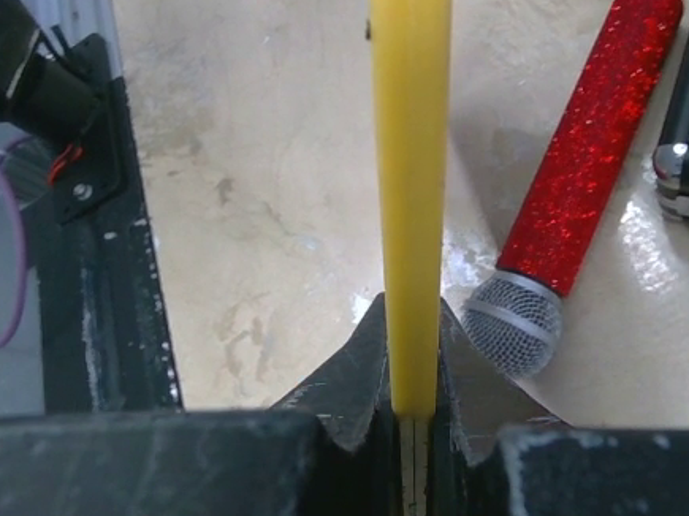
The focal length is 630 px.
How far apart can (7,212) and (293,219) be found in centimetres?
30.8

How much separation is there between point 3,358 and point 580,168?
0.46m

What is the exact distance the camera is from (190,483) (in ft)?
0.11

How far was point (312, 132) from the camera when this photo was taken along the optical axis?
0.45m

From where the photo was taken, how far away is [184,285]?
46.1 cm

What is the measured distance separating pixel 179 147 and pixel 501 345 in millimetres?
336

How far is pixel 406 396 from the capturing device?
85 mm

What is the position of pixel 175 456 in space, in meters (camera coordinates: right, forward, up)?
(-0.009, 0.034, -0.010)

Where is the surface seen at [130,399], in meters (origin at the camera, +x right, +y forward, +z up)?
(-0.143, 0.444, -0.095)

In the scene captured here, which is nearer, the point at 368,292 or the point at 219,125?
the point at 368,292

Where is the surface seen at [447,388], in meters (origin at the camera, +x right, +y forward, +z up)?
(0.015, 0.088, -0.018)

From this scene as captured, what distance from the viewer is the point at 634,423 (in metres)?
0.03

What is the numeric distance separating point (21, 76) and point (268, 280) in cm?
25.4

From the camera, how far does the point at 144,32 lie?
0.60 m

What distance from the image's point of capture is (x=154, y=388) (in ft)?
1.44

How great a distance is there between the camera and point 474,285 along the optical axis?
0.35 m

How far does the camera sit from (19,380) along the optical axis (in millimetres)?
502

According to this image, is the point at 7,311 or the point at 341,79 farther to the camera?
the point at 7,311

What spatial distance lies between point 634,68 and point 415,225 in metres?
0.29

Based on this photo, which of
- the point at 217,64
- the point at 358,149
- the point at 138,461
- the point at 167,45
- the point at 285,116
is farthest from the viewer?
the point at 167,45

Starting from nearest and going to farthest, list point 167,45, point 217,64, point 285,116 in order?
point 285,116 < point 217,64 < point 167,45

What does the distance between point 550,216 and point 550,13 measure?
16.4 cm
